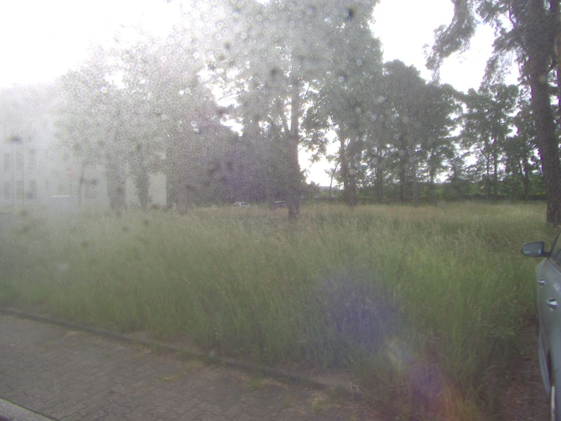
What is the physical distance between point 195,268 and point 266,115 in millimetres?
15999

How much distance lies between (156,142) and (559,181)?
68.5 ft

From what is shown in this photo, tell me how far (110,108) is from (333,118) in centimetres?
944

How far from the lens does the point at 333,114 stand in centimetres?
1917

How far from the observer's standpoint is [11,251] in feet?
23.2

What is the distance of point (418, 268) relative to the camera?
4.08 metres

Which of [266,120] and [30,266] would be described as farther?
[266,120]

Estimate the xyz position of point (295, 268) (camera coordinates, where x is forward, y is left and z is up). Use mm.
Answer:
(5045, -173, -662)

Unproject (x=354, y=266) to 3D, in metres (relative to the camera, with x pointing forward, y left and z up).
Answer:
(4.71, -0.82, -0.59)

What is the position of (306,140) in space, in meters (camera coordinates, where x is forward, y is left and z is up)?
(22.91, -1.40, 3.65)

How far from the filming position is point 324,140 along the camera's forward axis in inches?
848

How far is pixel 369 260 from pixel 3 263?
5.77 meters

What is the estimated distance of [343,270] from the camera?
4.77 m

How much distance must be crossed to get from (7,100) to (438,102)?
47.2 ft

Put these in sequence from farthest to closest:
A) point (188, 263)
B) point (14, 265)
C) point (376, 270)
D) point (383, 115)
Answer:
point (383, 115)
point (14, 265)
point (188, 263)
point (376, 270)

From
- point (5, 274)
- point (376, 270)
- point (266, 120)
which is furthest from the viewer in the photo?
point (266, 120)

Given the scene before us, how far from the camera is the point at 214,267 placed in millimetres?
4586

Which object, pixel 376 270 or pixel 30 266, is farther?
pixel 30 266

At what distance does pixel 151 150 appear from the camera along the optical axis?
25.6m

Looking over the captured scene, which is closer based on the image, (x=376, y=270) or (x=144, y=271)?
(x=376, y=270)

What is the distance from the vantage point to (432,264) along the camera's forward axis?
427cm

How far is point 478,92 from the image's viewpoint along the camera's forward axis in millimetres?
6319

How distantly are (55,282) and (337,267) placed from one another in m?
4.22
